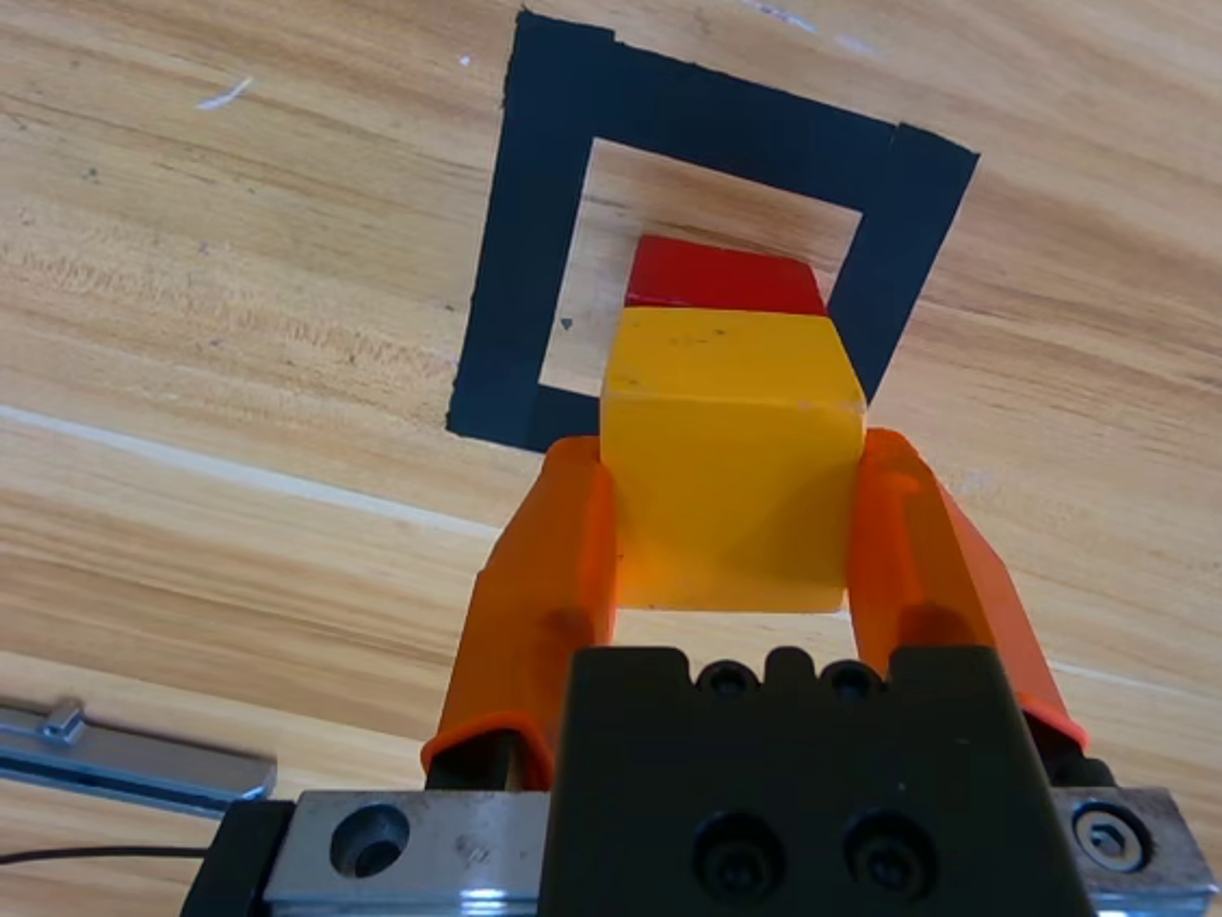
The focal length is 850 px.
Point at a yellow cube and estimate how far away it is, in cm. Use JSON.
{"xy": [733, 408], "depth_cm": 12.8}
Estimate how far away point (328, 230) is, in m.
0.197
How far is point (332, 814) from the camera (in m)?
0.078
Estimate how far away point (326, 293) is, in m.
0.204
